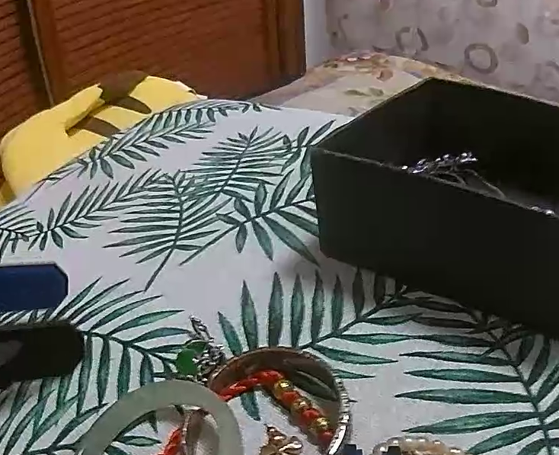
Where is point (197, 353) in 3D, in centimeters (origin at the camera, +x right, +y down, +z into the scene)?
(-3.4, 5.0, 18.6)

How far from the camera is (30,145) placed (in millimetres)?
586

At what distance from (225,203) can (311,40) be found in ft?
7.304

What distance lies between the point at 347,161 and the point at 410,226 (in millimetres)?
36

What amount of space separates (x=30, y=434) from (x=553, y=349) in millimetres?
221

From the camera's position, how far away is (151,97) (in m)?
0.727

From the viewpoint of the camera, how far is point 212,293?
21.7 centimetres

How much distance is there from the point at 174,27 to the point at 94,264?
0.948 m

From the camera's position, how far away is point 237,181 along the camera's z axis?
12.00 inches

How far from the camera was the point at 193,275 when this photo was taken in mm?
231

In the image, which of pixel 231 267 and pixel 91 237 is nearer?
pixel 231 267

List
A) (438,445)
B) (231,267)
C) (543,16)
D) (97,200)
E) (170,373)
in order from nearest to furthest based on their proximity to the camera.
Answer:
1. (438,445)
2. (170,373)
3. (231,267)
4. (97,200)
5. (543,16)

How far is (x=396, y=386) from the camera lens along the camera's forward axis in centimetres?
15.8

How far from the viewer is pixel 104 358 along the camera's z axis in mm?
194

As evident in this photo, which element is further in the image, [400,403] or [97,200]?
[97,200]

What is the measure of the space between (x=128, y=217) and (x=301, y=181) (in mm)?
111

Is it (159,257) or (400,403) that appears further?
(159,257)

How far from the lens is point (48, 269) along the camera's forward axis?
0.547 ft

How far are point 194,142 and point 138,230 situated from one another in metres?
0.121

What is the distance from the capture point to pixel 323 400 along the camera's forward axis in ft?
0.510

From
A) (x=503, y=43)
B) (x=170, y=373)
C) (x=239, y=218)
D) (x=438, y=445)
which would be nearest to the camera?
(x=438, y=445)

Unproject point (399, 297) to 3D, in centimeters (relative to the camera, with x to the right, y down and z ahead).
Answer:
(5.1, 3.0, 19.6)

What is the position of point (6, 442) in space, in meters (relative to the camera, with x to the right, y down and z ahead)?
(-0.124, 0.081, 0.164)
